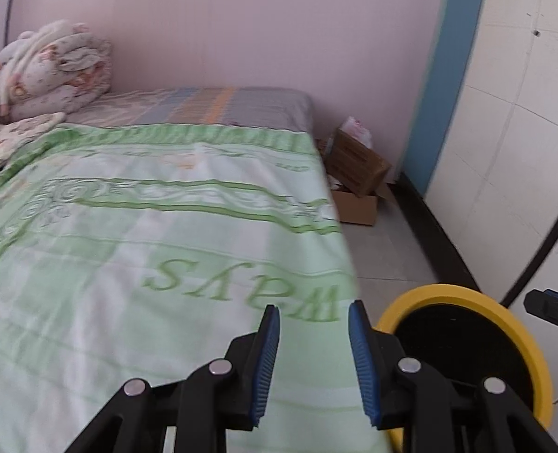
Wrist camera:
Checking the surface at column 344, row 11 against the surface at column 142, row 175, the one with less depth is the surface at column 142, row 175.
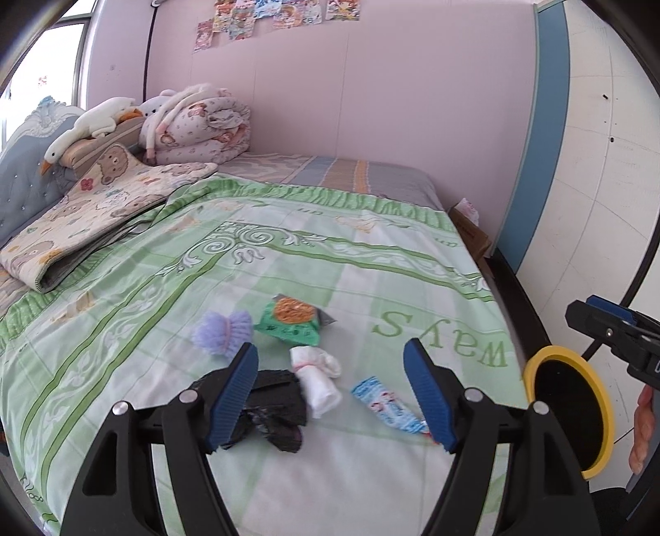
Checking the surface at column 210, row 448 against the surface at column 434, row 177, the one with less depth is the surface at column 210, row 448.
